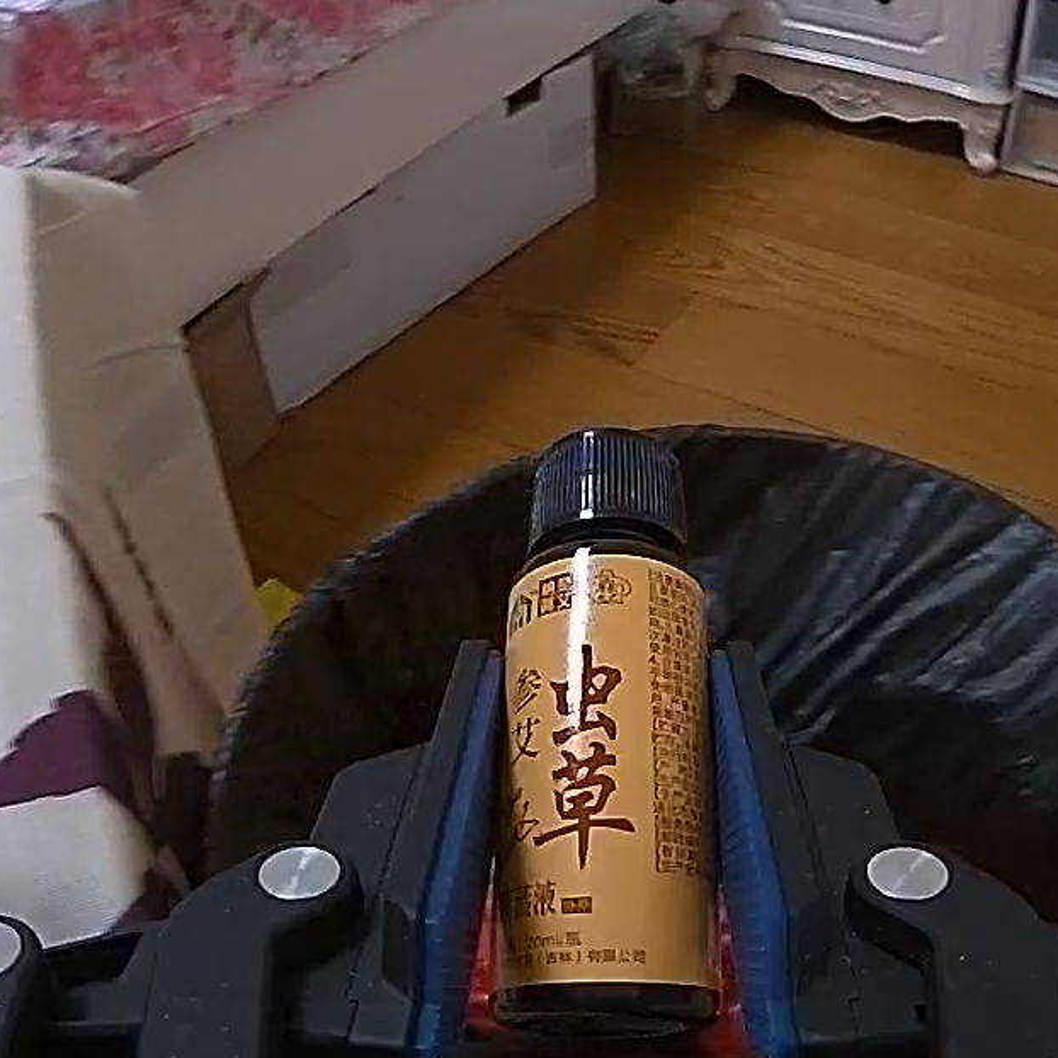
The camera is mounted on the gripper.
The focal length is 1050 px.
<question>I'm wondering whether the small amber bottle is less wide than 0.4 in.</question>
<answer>No.</answer>
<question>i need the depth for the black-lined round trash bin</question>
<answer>12 in.</answer>
